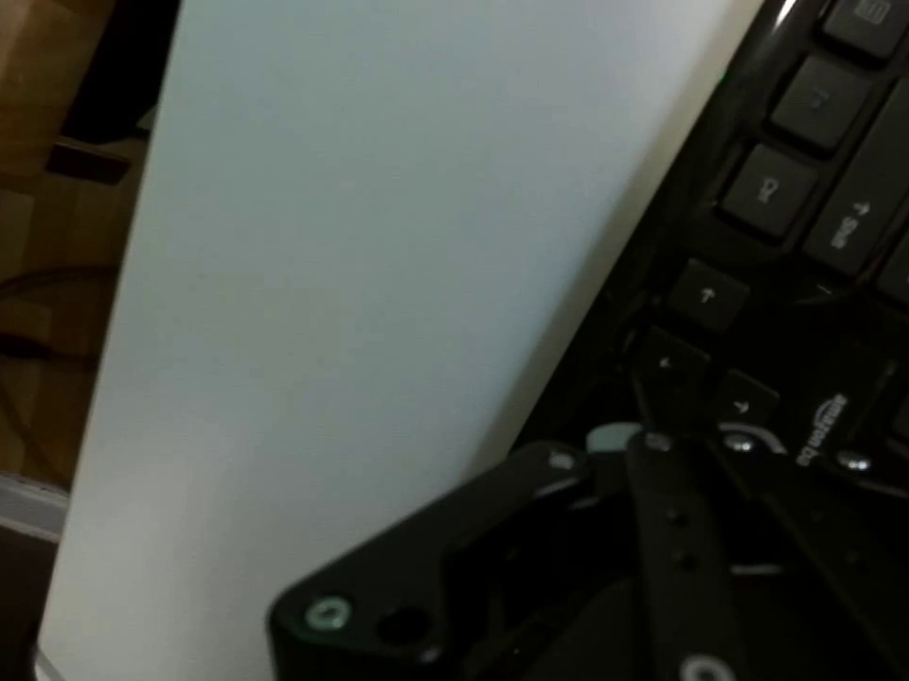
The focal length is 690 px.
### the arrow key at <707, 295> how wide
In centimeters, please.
Close to 1.7cm.

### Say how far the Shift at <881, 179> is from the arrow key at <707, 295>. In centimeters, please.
Just about 4.8cm.

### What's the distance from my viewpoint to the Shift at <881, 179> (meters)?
0.163m.

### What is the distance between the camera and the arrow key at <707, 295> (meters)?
About 0.170m.

